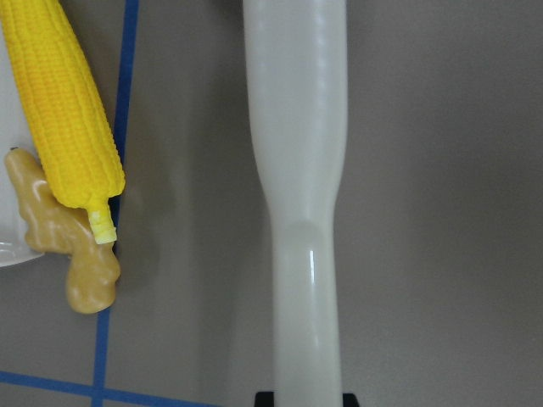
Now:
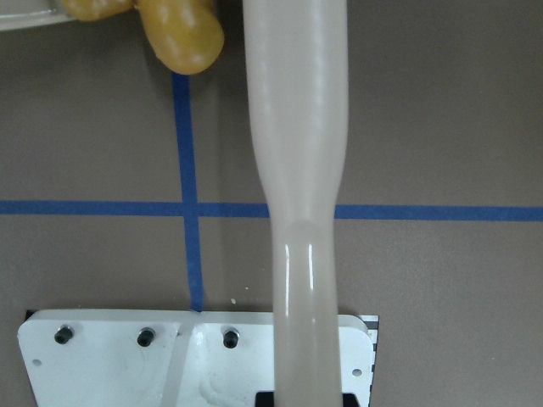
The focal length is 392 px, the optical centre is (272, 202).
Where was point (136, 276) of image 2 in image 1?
out of view
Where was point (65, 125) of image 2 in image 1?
[15, 318]
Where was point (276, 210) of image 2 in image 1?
moved
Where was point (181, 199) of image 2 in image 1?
[92, 384]
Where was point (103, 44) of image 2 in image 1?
[53, 269]
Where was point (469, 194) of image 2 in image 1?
out of view
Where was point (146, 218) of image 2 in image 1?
[62, 394]
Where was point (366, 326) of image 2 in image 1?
out of view
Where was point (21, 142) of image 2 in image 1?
out of view
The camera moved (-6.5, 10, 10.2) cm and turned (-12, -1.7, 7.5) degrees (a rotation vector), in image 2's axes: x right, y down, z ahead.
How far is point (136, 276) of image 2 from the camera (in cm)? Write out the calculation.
Same point in image 1: out of view, so can't triangulate
Estimated depth: about 27.7 cm
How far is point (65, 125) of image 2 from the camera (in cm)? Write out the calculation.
Same point in image 1: (15, 318)
Lens distortion: small
With the camera's turn undone = (15, 318) rotated by (12, 1.7, -7.5) degrees = (53, 261)
Shift in y = 261 - 125 = 136 px
Pixels from centre = 261 - 202 = 59 px
Depth = (focal length * move down - pixels from centre * move ahead) / shift = (392 * 10 - 59 * 10.2) / 136 = (3920 - 601.8) / 136 = 3318.2 / 136 = 24.4 cm
